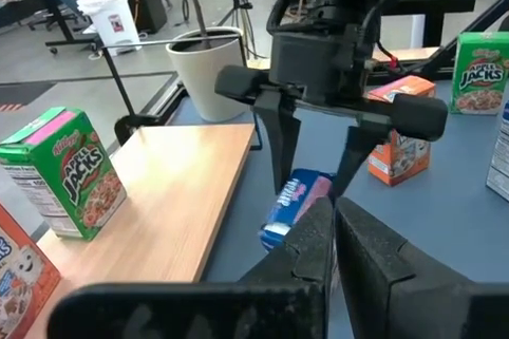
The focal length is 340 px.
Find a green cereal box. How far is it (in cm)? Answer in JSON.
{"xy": [53, 157], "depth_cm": 31.1}
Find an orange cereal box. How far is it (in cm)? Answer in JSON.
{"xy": [8, 274], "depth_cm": 27.3}
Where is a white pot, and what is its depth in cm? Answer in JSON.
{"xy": [199, 64], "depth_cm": 53.9}
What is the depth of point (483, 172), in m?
0.445
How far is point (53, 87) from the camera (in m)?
2.929
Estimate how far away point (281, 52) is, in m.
0.223
